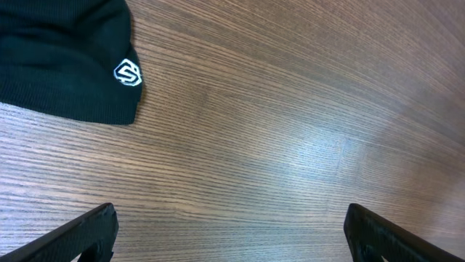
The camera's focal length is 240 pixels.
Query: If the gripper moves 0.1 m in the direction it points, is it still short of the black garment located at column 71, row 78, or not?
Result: no
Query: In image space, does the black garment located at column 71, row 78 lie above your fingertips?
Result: yes
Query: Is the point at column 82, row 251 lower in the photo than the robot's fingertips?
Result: yes
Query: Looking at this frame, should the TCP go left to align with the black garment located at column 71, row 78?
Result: yes
